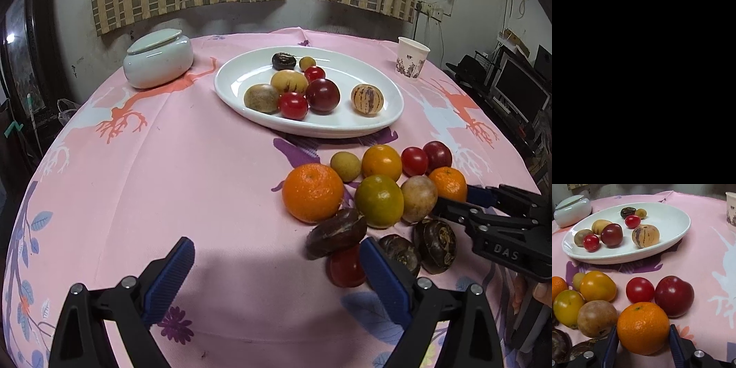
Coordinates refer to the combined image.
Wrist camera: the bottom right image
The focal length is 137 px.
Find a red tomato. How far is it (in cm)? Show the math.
Position in the image: (640, 290)
Opposite edges: (625, 291), (654, 288)
Size in pixels = sqrt((654 - 625)^2 + (291 - 288)^2) = 29 px
Actual size: about 3.0 cm
Distance = focal length * actual size / size in pixels = 137 * 3.0 / 29 = 14.2 cm
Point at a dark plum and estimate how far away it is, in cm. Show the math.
Position in the image: (674, 295)
Opposite edges: (660, 280), (688, 310)
Size in pixels = sqrt((688 - 660)^2 + (310 - 280)^2) = 41 px
Actual size: about 4.0 cm
Distance = focal length * actual size / size in pixels = 137 * 4.0 / 41 = 13.4 cm
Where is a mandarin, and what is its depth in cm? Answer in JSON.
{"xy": [643, 328], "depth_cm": 9.8}
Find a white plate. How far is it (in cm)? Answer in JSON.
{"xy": [677, 215], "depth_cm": 25.1}
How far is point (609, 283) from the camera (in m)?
0.144
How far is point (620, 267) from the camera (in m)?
0.196
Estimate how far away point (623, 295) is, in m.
0.165
